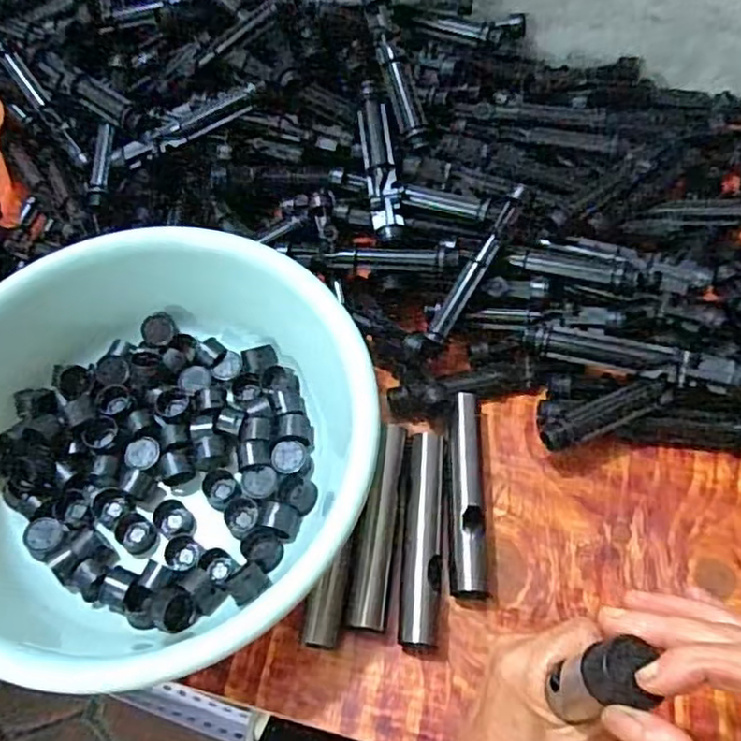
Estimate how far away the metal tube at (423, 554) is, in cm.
43.7
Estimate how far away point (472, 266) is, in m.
0.481
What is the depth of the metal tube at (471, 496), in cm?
44.8
